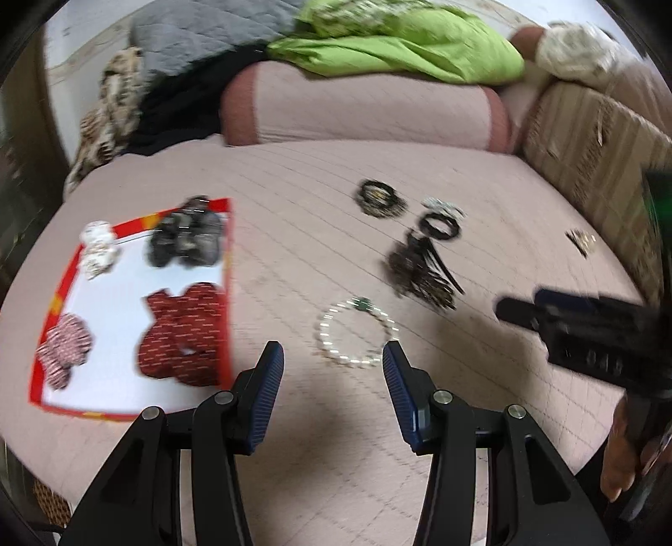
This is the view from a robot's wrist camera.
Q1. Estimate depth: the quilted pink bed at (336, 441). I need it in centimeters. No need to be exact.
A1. Approximately 16 cm

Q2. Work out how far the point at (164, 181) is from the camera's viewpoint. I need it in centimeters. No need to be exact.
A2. Approximately 41 cm

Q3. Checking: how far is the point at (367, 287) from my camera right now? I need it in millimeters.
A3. Approximately 255 mm

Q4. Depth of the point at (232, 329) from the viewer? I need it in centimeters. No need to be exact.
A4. Approximately 22 cm

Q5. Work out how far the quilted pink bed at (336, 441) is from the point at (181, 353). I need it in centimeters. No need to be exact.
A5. Approximately 13 cm

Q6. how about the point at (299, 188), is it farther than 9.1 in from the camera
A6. Yes

